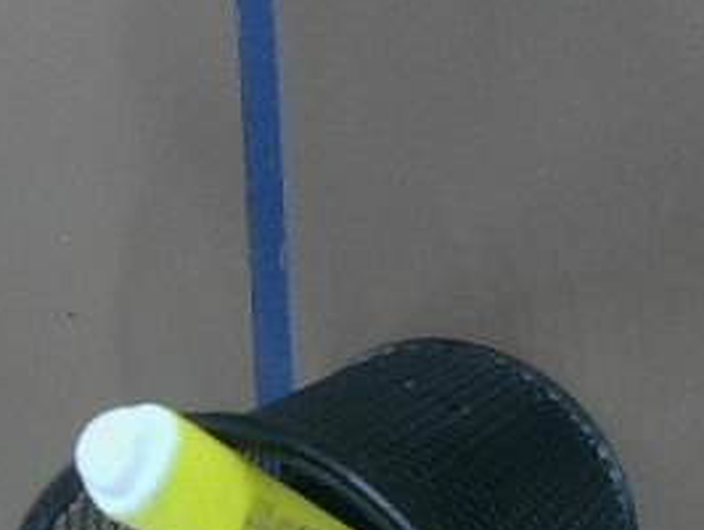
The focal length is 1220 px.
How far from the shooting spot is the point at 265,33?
278 mm

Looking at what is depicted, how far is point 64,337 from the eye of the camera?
0.311m

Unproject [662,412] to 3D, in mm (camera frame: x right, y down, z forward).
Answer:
(63, 29, 251)

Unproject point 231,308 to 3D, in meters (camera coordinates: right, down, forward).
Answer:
(-0.028, 0.010, 0.289)

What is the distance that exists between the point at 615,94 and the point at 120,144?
0.121 m

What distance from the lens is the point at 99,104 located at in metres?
0.299

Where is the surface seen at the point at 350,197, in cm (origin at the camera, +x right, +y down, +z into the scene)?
(0.0, -1.5, 27.4)

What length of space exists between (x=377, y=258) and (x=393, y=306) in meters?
0.011

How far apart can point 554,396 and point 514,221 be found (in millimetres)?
37

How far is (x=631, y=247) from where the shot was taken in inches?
9.81

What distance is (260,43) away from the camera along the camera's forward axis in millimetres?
279

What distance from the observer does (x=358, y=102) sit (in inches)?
10.65

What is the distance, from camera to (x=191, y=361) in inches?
11.64

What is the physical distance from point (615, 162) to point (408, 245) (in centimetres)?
4.9

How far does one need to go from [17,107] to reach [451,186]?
0.119 metres

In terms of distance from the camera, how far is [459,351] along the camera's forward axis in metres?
0.268

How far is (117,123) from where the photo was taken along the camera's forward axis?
0.297 m

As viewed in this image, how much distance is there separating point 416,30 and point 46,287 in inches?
4.67
